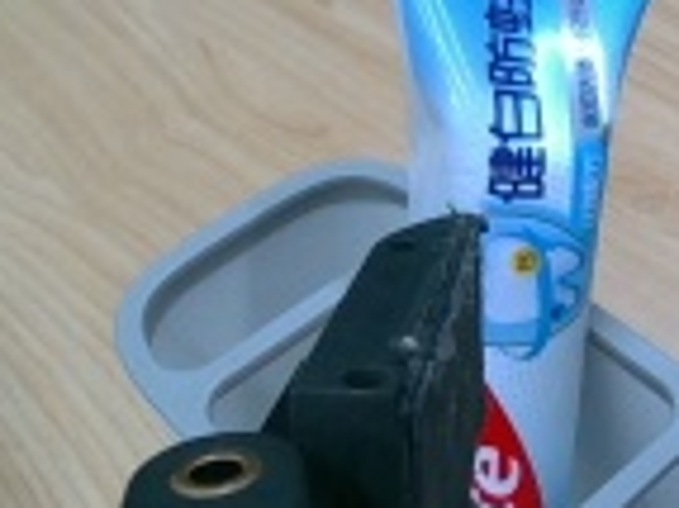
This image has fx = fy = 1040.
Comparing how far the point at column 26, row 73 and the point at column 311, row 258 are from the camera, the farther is the point at column 26, row 73.
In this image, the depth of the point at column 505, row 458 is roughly 8.0 in.
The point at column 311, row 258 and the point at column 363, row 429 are 7.3 in apart.
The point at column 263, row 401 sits 8.9 in from the camera.
